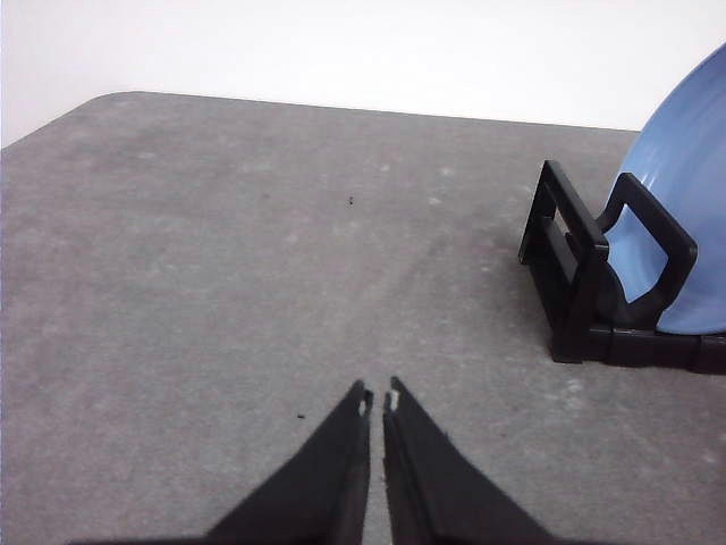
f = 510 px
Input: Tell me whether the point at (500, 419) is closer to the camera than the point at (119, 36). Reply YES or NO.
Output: YES
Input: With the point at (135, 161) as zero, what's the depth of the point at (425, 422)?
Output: -16.0 inches
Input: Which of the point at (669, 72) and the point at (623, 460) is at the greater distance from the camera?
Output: the point at (669, 72)
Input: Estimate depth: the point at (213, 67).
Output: 27.0 inches
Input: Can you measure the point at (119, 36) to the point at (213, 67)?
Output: 4.8 inches
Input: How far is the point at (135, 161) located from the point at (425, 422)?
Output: 19.5 inches
